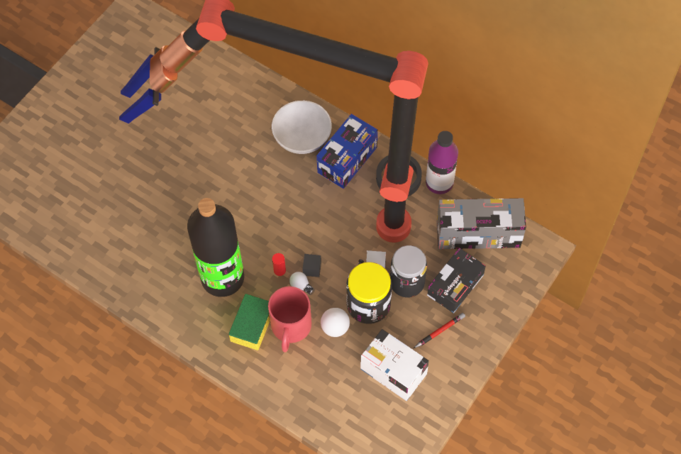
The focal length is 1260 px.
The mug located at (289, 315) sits 249 cm from the camera.
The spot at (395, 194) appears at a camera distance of 238 cm.
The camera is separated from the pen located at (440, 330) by 246 cm.
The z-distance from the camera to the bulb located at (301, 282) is 249 cm.
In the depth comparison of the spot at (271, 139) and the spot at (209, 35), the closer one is the spot at (209, 35).
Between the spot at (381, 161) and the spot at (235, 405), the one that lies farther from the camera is the spot at (235, 405).
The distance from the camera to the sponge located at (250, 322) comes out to 244 cm.
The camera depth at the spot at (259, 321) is 244 cm.
